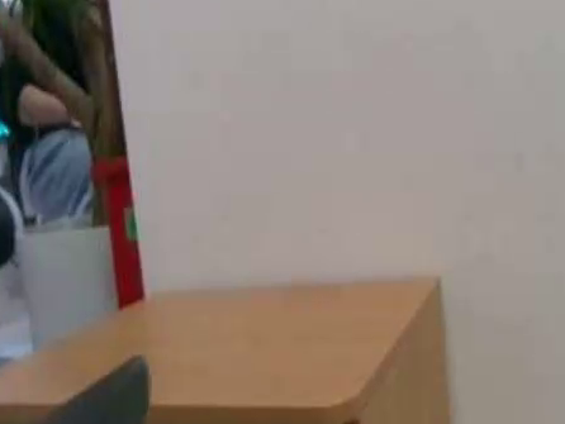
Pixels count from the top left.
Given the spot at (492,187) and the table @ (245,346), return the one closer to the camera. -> table @ (245,346)
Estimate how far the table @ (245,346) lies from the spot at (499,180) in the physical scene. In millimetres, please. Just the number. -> 333
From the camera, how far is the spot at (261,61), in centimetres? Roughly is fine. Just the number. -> 81
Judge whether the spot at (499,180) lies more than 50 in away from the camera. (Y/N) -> N
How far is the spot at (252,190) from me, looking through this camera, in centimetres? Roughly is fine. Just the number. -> 84
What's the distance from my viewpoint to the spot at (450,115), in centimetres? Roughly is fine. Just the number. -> 72
